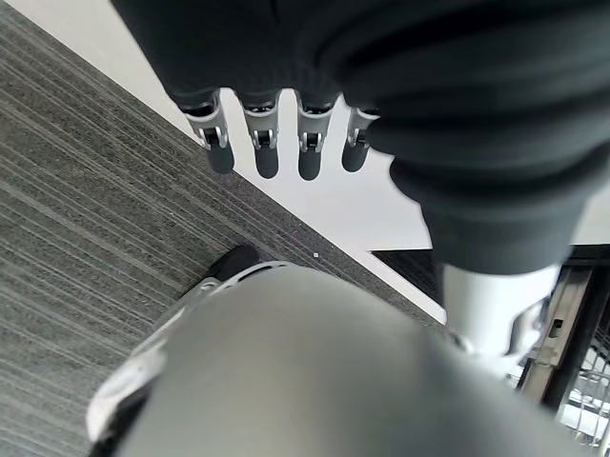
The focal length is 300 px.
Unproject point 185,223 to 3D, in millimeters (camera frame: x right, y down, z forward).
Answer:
(-257, -43, 600)

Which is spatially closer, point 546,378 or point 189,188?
point 546,378

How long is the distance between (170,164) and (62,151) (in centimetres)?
17.5

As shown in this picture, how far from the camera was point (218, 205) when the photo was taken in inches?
24.53

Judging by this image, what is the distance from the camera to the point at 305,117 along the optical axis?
0.121 metres

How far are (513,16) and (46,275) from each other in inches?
27.23

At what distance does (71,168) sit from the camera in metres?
0.534

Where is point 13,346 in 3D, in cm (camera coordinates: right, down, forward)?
(-51.0, 17.4, 49.8)

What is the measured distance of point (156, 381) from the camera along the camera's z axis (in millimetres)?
82

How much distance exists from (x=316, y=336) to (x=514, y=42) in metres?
0.078

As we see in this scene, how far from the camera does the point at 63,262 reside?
0.526 meters

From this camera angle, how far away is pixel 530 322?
78 millimetres

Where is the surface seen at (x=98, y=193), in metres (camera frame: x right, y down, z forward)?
(-0.394, -0.094, 0.547)

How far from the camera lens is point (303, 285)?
11.7 cm

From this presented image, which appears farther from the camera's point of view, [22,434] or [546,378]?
[22,434]

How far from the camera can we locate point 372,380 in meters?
0.073

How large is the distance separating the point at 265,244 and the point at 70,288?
362 millimetres

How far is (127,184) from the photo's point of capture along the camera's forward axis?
1.851 ft

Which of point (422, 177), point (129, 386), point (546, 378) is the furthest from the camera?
point (546, 378)

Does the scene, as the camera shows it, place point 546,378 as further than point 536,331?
Yes

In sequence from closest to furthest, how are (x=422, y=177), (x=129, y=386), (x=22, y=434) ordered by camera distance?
(x=422, y=177)
(x=129, y=386)
(x=22, y=434)

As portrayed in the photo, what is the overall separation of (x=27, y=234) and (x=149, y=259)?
7.62 inches

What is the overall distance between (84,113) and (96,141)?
5.3cm
